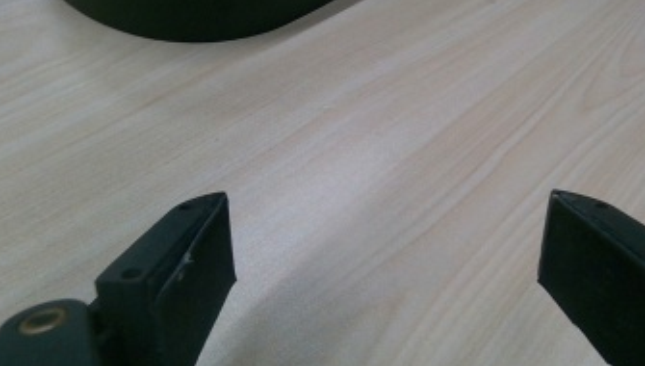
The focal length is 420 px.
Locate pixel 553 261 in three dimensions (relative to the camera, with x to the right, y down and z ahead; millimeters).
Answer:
(51, 17, 90)

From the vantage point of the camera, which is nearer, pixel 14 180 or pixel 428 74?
pixel 14 180

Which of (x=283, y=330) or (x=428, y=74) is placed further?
(x=428, y=74)

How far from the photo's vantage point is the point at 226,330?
13.4cm

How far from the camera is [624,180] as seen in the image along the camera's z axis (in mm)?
181

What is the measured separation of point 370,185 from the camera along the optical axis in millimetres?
165

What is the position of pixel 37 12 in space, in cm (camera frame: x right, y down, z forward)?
(-12.2, -7.3, 18.7)

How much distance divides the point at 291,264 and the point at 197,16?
110mm

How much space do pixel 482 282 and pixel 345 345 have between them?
0.06 meters

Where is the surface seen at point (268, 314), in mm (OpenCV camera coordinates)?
(-18, 43, 138)

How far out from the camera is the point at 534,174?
0.580 feet

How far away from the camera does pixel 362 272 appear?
0.485ft

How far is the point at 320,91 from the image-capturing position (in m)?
0.18

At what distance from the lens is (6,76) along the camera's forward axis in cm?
17.0

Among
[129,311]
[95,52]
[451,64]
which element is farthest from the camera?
[451,64]

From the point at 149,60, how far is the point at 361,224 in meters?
0.11

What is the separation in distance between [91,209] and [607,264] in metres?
0.15

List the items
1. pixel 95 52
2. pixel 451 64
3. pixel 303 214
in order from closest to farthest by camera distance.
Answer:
pixel 303 214
pixel 95 52
pixel 451 64

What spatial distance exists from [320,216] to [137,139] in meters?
0.08

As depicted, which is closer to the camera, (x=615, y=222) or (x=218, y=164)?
(x=615, y=222)

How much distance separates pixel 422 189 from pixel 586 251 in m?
0.09

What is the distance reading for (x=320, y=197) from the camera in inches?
6.32

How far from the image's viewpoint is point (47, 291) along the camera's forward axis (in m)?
0.13
